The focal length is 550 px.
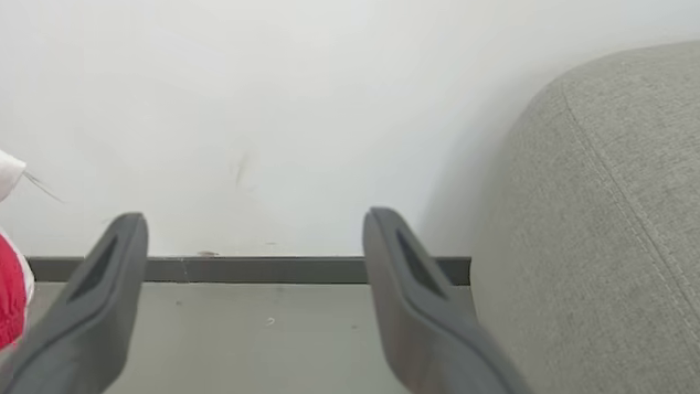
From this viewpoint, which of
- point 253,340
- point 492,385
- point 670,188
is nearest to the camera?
point 492,385

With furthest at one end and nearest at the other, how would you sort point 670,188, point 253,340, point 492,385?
point 253,340 → point 670,188 → point 492,385

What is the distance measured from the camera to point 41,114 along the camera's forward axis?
1.760 ft

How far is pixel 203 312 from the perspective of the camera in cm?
67.5

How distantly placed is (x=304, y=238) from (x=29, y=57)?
0.365 meters

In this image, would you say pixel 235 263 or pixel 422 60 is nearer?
pixel 422 60

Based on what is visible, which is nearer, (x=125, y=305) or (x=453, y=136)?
(x=125, y=305)

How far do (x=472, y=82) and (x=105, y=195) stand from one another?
417 mm

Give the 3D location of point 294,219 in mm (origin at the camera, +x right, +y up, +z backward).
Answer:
(-63, -25, -637)

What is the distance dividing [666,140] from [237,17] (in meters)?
0.327

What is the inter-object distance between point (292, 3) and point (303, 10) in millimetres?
11

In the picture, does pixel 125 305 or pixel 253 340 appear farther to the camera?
pixel 253 340

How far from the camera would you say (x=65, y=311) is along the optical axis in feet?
0.247

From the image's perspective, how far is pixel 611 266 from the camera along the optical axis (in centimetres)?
30.8

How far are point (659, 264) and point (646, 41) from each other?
0.281 meters

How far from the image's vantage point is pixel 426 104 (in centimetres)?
53.8

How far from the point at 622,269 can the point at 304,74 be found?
314 millimetres

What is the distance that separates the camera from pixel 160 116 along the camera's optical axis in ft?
1.778

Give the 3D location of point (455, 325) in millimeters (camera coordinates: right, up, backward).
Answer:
(15, -18, -83)

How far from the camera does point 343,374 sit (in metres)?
0.612

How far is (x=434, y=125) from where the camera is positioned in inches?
21.79

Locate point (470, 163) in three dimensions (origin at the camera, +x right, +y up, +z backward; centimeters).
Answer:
(11.8, 3.3, -58.5)

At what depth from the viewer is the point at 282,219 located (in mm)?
637
